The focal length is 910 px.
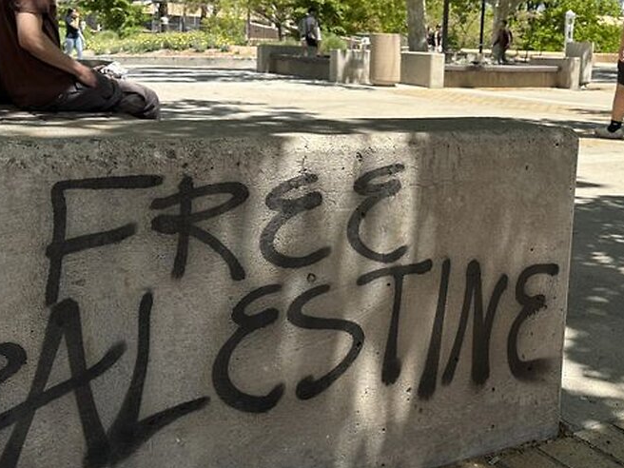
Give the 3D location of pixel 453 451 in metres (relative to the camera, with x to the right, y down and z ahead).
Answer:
(0.44, 0.67, 2.79)

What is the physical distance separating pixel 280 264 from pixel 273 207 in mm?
157

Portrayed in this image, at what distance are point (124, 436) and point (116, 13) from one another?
5408cm

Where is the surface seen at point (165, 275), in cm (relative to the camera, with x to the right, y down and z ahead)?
(-34, 10, 218)

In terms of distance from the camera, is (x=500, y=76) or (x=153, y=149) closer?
(x=153, y=149)

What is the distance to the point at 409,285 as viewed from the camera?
2.55 m

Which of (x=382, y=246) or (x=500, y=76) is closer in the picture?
(x=382, y=246)

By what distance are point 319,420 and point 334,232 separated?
54cm

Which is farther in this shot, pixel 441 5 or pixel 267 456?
pixel 441 5

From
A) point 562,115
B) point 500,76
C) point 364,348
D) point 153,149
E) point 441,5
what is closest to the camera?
point 153,149

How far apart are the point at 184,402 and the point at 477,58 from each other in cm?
2477

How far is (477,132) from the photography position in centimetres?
255

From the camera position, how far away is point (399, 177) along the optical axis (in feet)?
8.01

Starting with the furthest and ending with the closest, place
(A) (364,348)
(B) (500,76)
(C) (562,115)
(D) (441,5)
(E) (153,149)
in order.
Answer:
(D) (441,5) → (B) (500,76) → (C) (562,115) → (A) (364,348) → (E) (153,149)

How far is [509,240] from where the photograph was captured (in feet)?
8.76

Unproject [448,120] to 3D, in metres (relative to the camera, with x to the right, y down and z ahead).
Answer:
(0.42, -0.35, 2.75)

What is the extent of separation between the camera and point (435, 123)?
8.74 feet

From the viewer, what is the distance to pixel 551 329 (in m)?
2.86

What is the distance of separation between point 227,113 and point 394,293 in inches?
379

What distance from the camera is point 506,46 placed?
99.7ft

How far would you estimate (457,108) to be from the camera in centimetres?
1376

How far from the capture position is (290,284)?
236 centimetres

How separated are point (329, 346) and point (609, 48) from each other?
5391 centimetres
